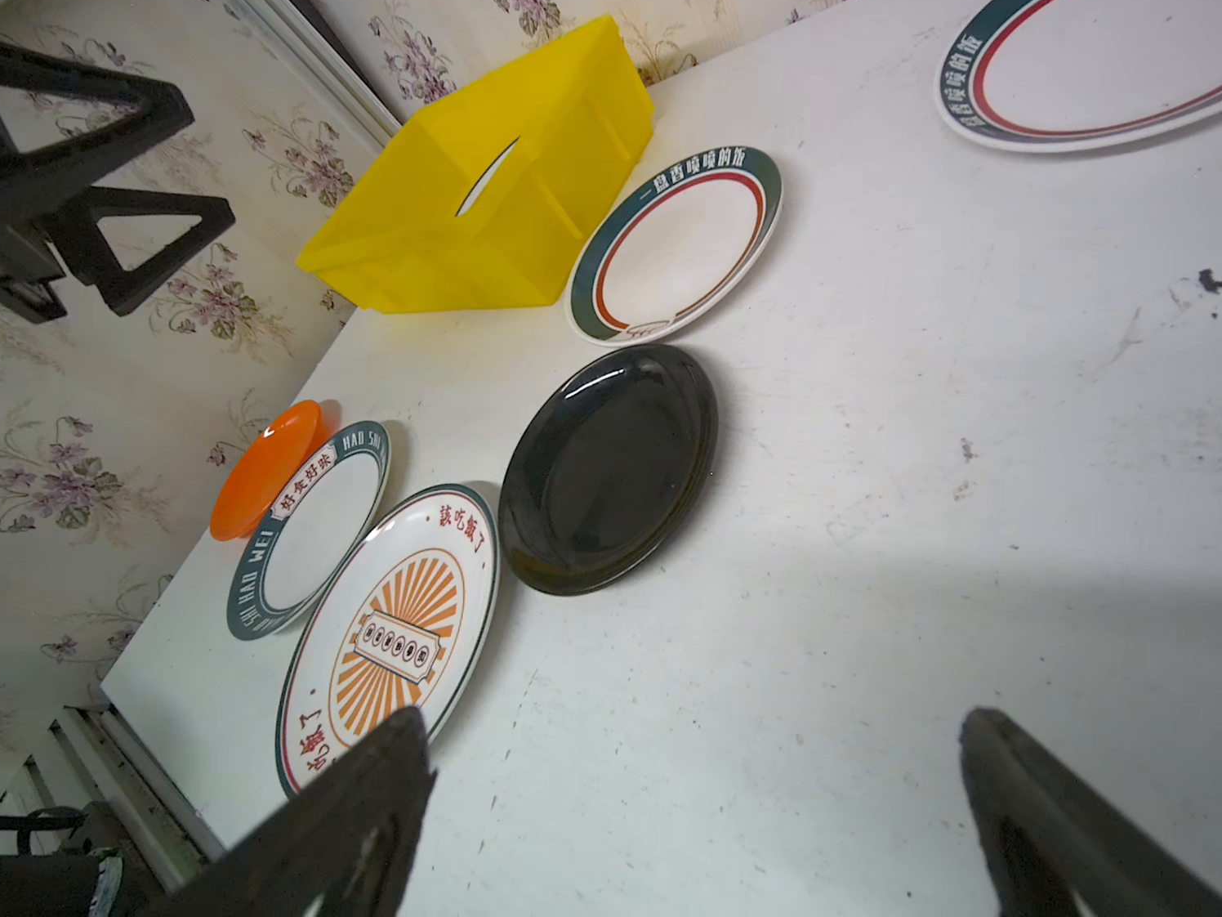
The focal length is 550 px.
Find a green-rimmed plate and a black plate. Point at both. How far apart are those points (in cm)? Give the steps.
Green-rimmed plate: at (676, 244), depth ≈ 40.8 cm
Black plate: at (611, 458), depth ≈ 33.0 cm
Gap across the image ≈ 14.9 cm
Depth gap = 40.8 - 33.0 = 7.8 cm
Distance = sqrt(gap across the image^2 + depth gap^2) = sqrt(14.9^2 + 7.8^2) = 16.8 cm
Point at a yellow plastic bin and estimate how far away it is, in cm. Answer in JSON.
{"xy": [557, 114], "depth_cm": 43.2}
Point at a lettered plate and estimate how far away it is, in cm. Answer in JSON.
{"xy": [1139, 33], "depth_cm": 29.4}
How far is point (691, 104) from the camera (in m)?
0.537
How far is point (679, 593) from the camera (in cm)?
26.4
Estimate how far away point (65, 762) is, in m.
0.489
